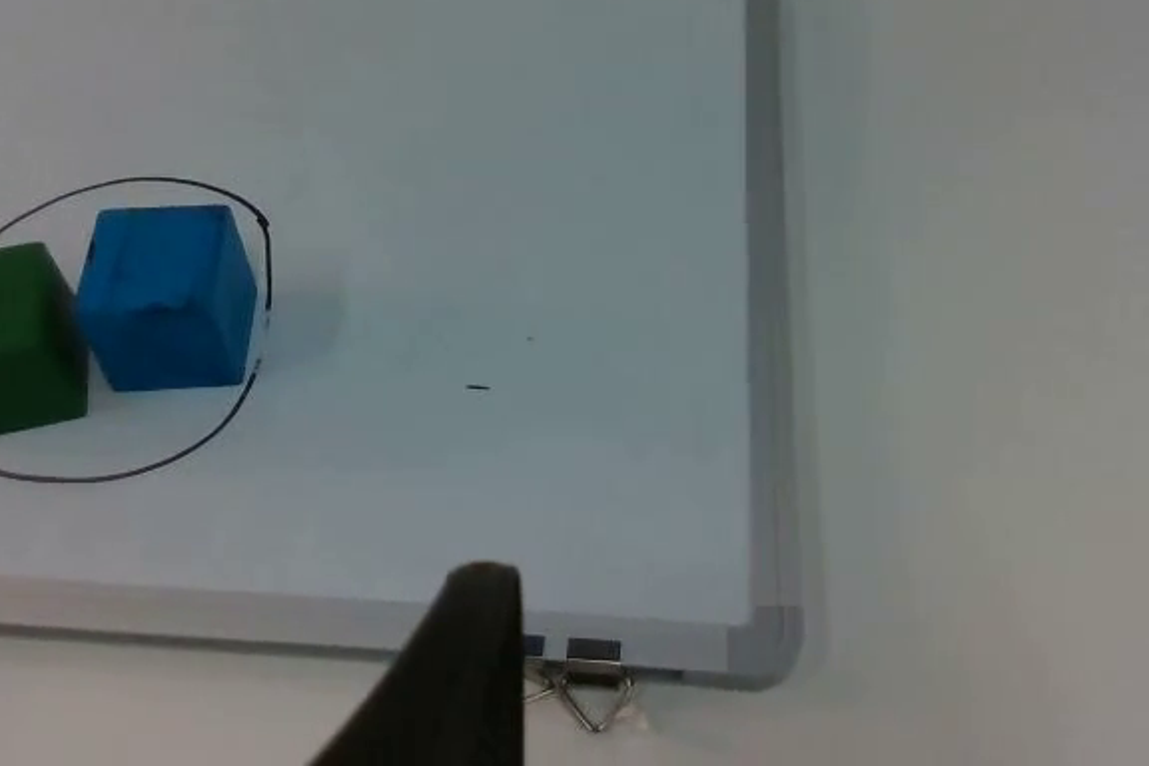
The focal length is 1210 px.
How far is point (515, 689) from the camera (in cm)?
10.3
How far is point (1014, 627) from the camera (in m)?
0.41
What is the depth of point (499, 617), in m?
0.10
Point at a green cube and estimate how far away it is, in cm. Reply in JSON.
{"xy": [8, 342], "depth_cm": 42.7}
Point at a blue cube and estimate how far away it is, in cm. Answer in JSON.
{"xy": [168, 282], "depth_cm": 43.7}
